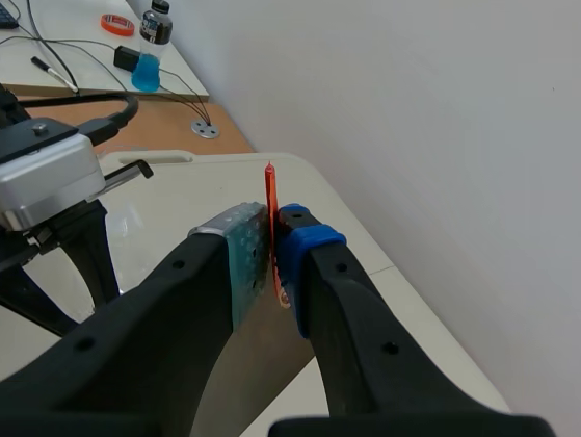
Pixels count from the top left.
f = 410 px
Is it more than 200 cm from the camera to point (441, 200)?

nope

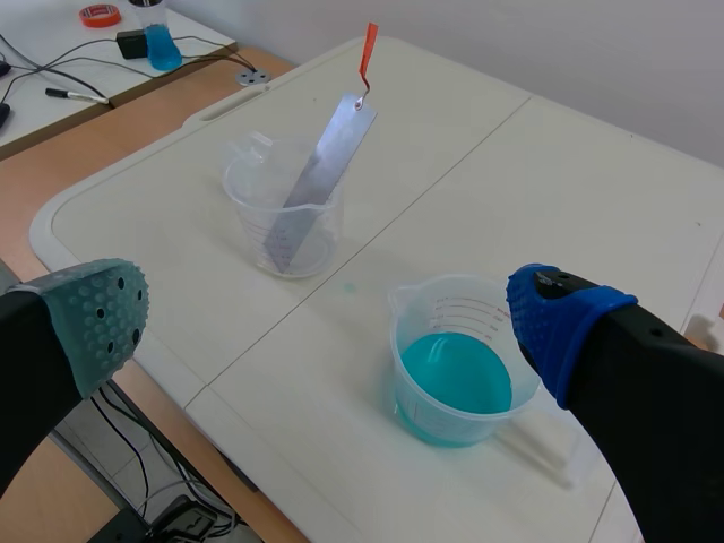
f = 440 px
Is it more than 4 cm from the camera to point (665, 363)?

yep

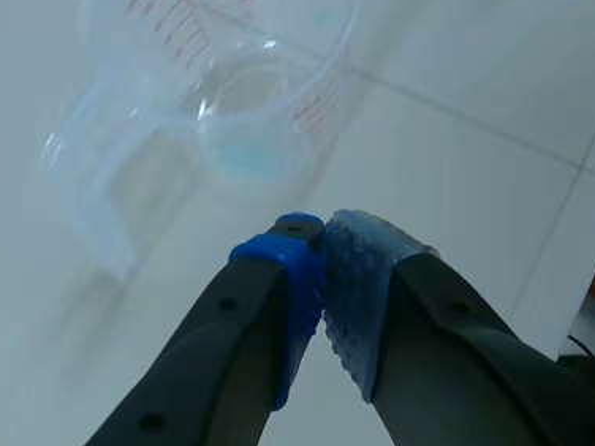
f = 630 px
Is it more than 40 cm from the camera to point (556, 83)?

nope

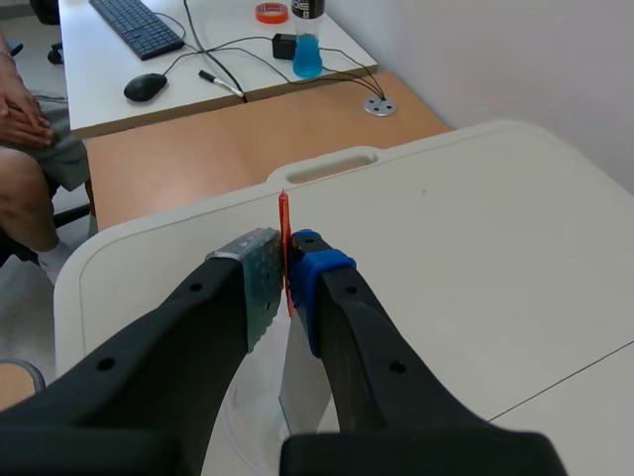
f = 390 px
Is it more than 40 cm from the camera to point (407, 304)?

nope

